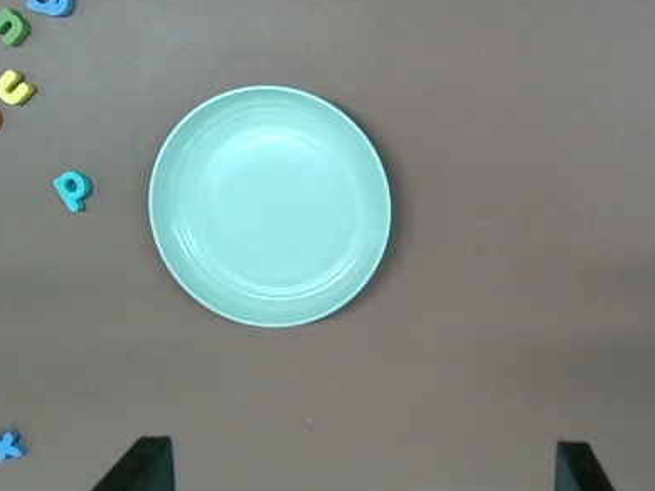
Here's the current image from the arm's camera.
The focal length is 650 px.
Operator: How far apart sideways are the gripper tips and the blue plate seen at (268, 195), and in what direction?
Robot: left by 10.6 cm
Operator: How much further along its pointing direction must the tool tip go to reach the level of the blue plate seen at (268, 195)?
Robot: approximately 38.8 cm
